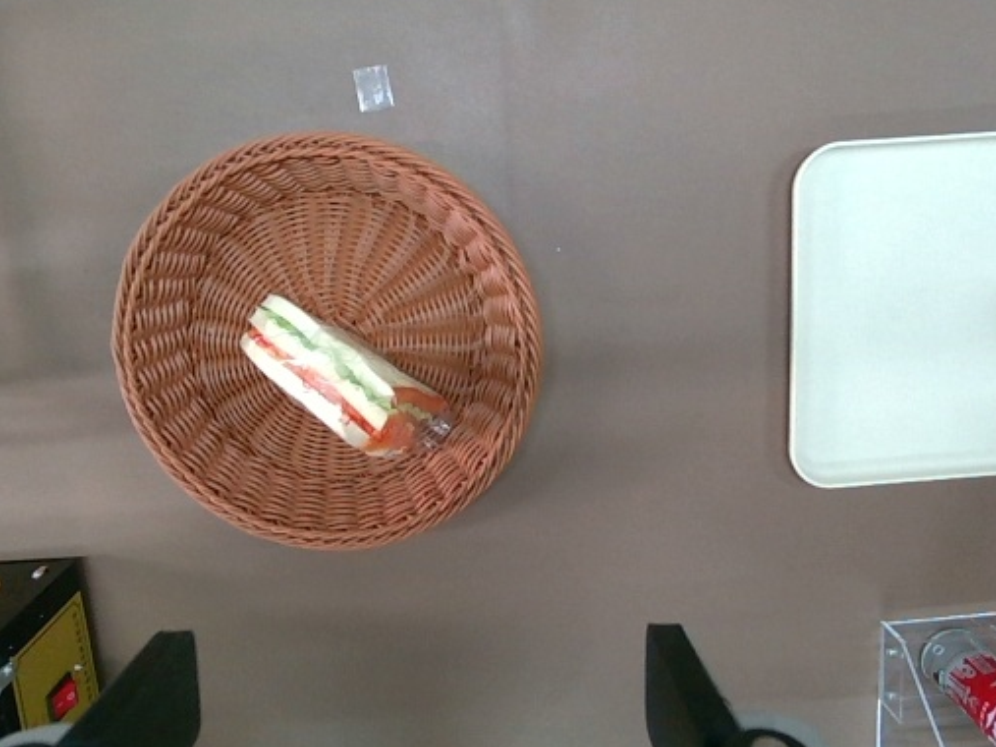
[request] From this vantage point, how far off is the basket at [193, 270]?
Options: 37.8 cm | 54.7 cm
[reply] 54.7 cm
[request] How much do I need to move up or down, in my own frame, to center the gripper on the basket?
Options: 5.1 cm down | 5.1 cm up
[reply] 5.1 cm up
[request] In this picture, the sandwich is left of the gripper or right?
Options: right | left
[reply] left
[request] By how much, and which way, is the basket off to the side of the gripper?
Options: 18.7 cm to the right | 18.7 cm to the left
[reply] 18.7 cm to the left
[request] From the fingertips, how far forward (along the gripper axis) is the sandwich?
Options: 32.3 cm | 21.8 cm | 14.7 cm
[reply] 32.3 cm
